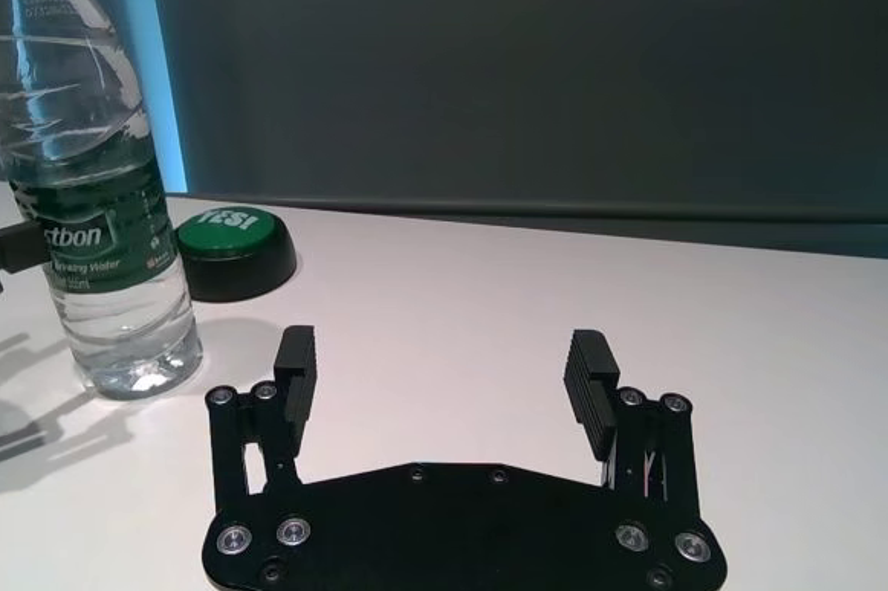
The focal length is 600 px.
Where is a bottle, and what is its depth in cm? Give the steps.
Position in the image: (86, 173)
Opposite edges: (2, 162), (146, 121)
Size in the image = √((146 - 2)² + (162 - 121)²) = 150 px
Physical size ≈ 5.9 cm
Distance = focal length × physical size / size in the image = 600 × 5.9 / 150 = 23.6 cm
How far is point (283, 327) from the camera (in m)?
0.364
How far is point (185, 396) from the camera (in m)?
0.315
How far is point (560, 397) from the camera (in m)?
0.313
